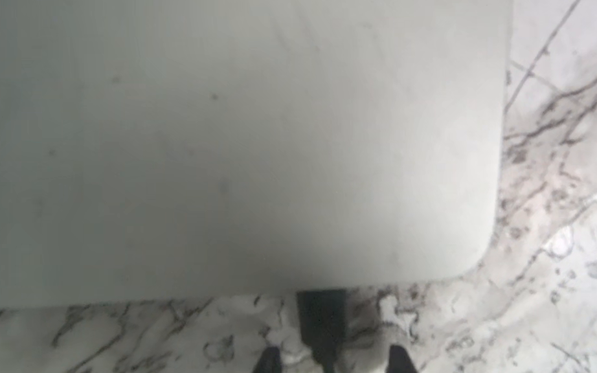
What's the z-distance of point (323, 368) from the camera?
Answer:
0.097 meters.
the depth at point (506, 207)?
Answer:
0.089 meters.
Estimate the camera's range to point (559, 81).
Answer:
0.080 meters.
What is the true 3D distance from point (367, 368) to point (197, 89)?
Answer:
0.068 meters.
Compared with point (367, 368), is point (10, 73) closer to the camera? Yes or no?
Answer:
Yes.
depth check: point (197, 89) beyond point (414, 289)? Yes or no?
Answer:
No.
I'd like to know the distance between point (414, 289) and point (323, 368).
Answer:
0.025 meters.
